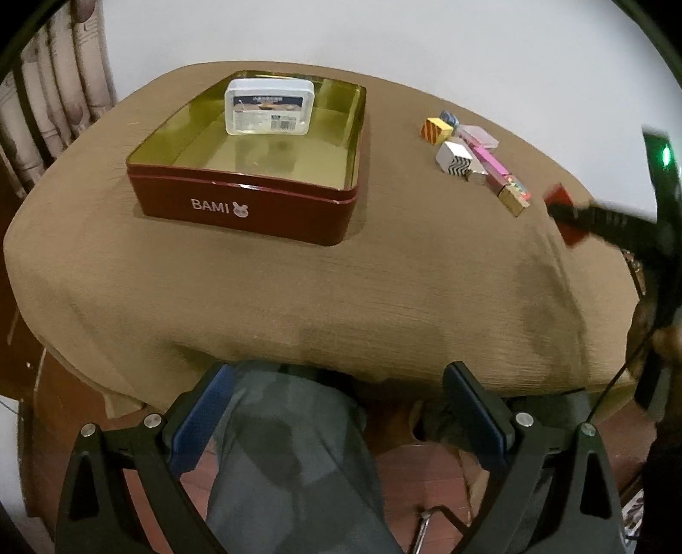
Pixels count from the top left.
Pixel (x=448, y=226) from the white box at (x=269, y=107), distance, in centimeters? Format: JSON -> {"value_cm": 24}
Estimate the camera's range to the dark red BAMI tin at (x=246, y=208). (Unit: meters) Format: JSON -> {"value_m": 0.19}
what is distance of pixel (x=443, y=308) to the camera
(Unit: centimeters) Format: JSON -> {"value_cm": 21}
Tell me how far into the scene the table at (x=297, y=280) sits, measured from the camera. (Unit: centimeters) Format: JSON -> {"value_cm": 20}
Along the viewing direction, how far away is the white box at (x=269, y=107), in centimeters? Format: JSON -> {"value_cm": 25}
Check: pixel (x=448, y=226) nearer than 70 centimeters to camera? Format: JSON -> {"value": true}
